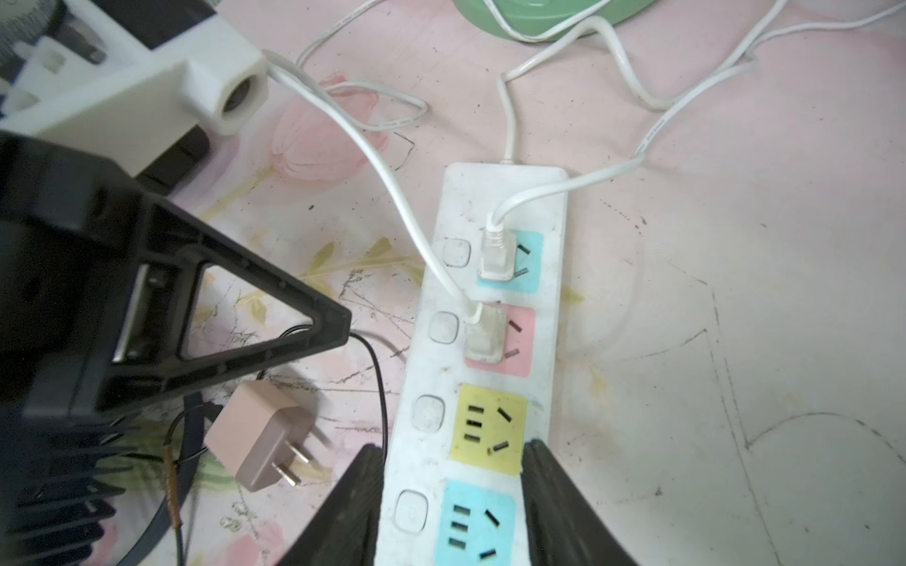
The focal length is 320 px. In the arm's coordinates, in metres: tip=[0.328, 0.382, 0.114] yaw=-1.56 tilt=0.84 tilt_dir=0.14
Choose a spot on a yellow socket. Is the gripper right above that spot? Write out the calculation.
Yellow socket: at (488, 428)
Where the gripper would land: (470, 440)
Gap right in the image ≈ 0.009 m
Gap up in the image ≈ 0.005 m
Image right, in the arm's axes = (cos(yaw), sin(yaw)) = (cos(-1.56), sin(-1.56)) = (0.011, -1.000)
Image up, in the arm's axes = (-sin(yaw), cos(yaw)) = (1.000, 0.011)
Move = gap right · image right + gap up · image up = 0.009 · (0.011, -1.000) + 0.005 · (1.000, 0.011) = (0.005, -0.009) m
Target = tip + move = (0.328, 0.382) + (0.005, -0.009) = (0.333, 0.373) m
Distance to move = √(0.005² + (-0.009)²) = 0.010 m
Lined up (within 0.02 m)? 0.010 < 0.02, so yes
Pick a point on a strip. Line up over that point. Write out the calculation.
Strip: at (465, 196)
Where the gripper would land: (470, 440)
Gap right in the image ≈ -0.001 m
Gap up in the image ≈ 0.132 m
Image right, in the arm's axes = (cos(yaw), sin(yaw)) = (cos(-1.56), sin(-1.56)) = (0.011, -1.000)
Image up, in the arm's axes = (-sin(yaw), cos(yaw)) = (1.000, 0.011)
Move = gap right · image right + gap up · image up = -0.001 · (0.011, -1.000) + 0.132 · (1.000, 0.011) = (0.132, 0.002) m
Target = tip + move = (0.328, 0.382) + (0.132, 0.002) = (0.460, 0.384) m
Distance to move = √(0.132² + 0.002²) = 0.132 m
Already lined up (within 0.02 m)? 0.132 ≥ 0.02, so no
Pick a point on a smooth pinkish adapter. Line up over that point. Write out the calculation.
Smooth pinkish adapter: at (254, 441)
Where the gripper would land: (470, 440)
Gap right in the image ≈ -0.123 m
Gap up in the image ≈ -0.003 m
Image right, in the arm's axes = (cos(yaw), sin(yaw)) = (cos(-1.56), sin(-1.56)) = (0.011, -1.000)
Image up, in the arm's axes = (-sin(yaw), cos(yaw)) = (1.000, 0.011)
Move = gap right · image right + gap up · image up = -0.123 · (0.011, -1.000) + (-0.003) · (1.000, 0.011) = (-0.004, 0.123) m
Target = tip + move = (0.328, 0.382) + (-0.004, 0.123) = (0.324, 0.505) m
Distance to move = √((-0.004)² + 0.123²) = 0.123 m
Already lined up (within 0.02 m)? 0.123 ≥ 0.02, so no
